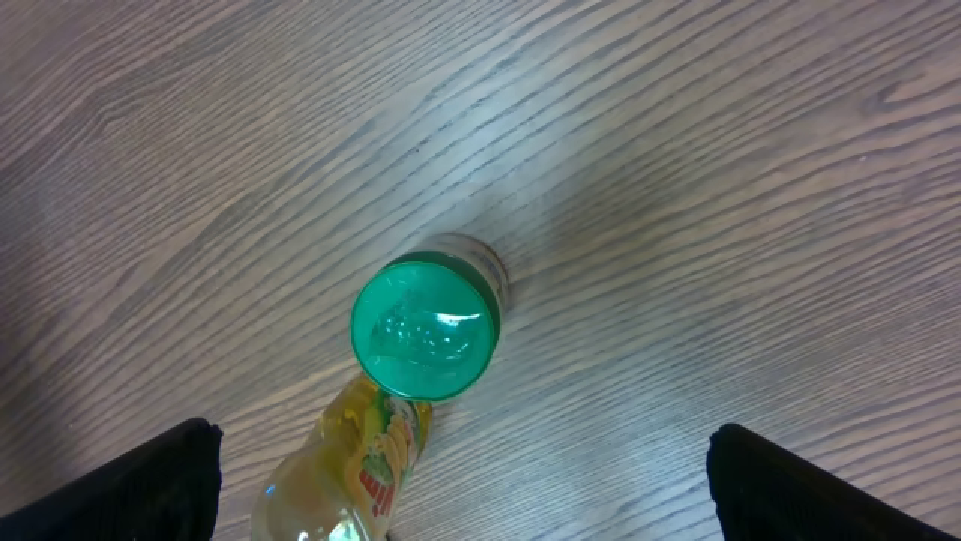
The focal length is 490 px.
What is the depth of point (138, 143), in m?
0.30
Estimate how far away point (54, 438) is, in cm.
35.6
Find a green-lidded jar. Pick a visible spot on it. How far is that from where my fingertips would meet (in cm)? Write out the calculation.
Where the fingertips would meet: pixel (475, 446), depth ≈ 9.5 cm
Green-lidded jar: pixel (431, 302), depth ≈ 20.9 cm
Forward = object depth − fingertip depth = 20.9 − 9.5 = 11.4 cm
Right of the fingertips ≈ -1.9 cm
Down from the fingertips ≈ -2.0 cm
Straight-line distance = √(forward² + right² + down²) = √(11.4² + (-1.9)² + (-2.0)²) = 11.7 cm
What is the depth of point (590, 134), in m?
0.27
